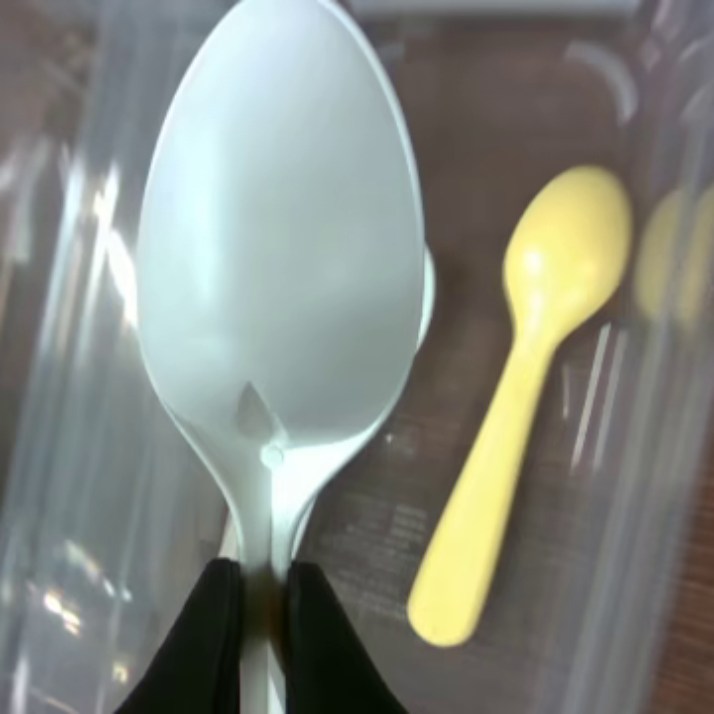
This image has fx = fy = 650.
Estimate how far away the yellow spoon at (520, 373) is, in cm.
20.8
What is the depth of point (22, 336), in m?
0.296
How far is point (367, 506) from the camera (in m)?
0.229
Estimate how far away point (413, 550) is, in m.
0.222
